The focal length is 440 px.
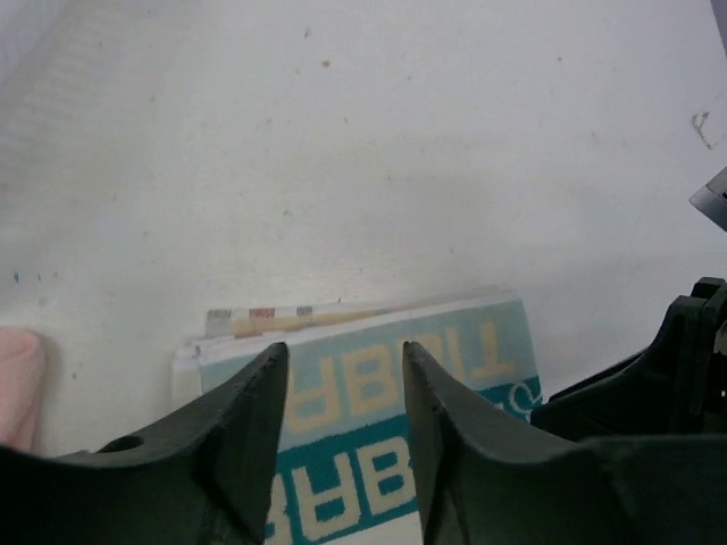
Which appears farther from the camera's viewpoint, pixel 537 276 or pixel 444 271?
pixel 537 276

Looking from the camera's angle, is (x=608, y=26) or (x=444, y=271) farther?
(x=608, y=26)

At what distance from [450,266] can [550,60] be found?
0.247m

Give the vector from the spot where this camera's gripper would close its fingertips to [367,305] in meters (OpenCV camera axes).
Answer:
(0.006, -0.003, 0.167)

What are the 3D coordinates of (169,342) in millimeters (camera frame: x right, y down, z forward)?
(-121, 40, 266)

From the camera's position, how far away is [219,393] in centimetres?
10.0

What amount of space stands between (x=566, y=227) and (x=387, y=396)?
22.7 centimetres

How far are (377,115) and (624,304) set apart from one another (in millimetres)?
281

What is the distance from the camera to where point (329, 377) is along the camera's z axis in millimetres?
292

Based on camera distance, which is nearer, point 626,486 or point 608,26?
point 626,486

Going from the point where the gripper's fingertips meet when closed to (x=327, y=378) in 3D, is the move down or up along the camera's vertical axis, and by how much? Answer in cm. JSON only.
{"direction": "down", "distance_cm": 4.3}

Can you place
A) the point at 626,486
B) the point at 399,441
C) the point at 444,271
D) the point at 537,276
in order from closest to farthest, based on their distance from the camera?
the point at 626,486
the point at 399,441
the point at 444,271
the point at 537,276

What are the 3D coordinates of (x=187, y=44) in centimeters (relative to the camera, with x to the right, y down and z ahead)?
(-12.6, -16.0, 30.2)

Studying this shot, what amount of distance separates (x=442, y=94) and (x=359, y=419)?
0.885 ft

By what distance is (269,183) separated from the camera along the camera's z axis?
30.5cm

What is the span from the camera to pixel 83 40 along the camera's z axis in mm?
278

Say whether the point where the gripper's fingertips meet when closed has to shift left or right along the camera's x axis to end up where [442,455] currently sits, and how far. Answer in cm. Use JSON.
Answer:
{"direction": "right", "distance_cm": 2.1}

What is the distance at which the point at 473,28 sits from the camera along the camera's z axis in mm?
399

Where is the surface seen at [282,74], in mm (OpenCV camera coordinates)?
(-65, -148, 324)

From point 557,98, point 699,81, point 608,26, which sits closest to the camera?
point 557,98

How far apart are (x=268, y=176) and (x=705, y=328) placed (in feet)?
0.856

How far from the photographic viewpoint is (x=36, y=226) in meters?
0.252

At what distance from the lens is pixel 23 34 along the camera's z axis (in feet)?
0.868

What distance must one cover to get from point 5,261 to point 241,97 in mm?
176

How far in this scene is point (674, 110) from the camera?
1.596ft

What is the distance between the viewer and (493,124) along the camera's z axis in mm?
386

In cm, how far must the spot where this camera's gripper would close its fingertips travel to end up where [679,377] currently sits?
15.5
